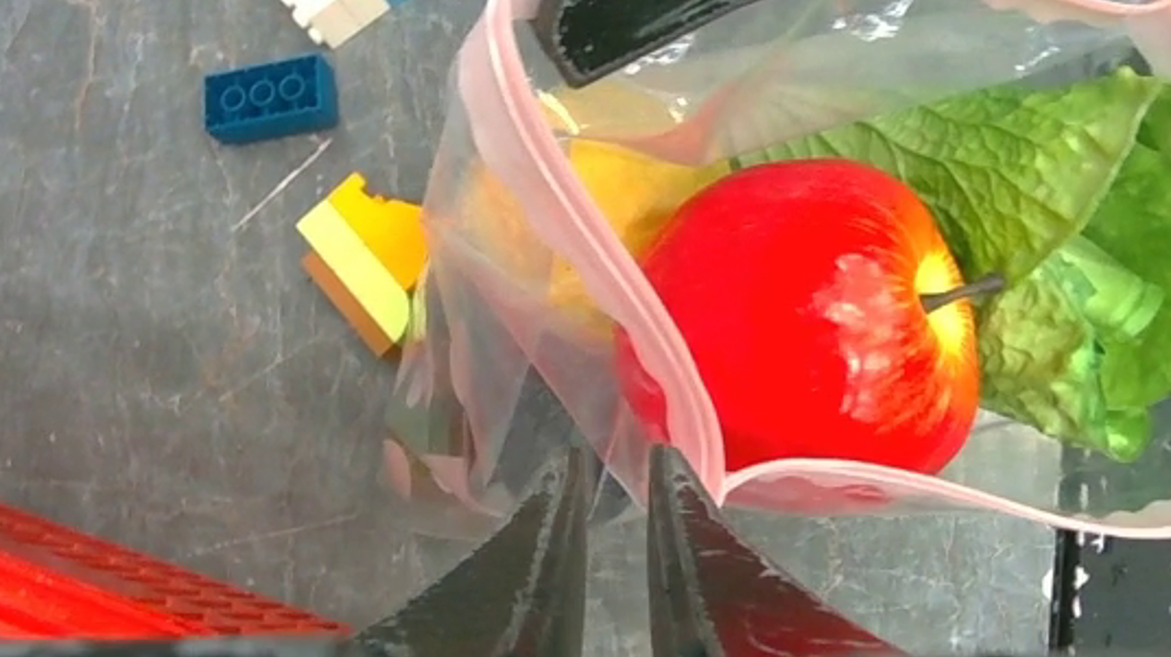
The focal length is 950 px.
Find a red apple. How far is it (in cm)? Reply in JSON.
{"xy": [800, 271], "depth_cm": 18.5}
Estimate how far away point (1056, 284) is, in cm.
20.1
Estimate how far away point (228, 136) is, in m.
0.486
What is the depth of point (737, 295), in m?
0.187
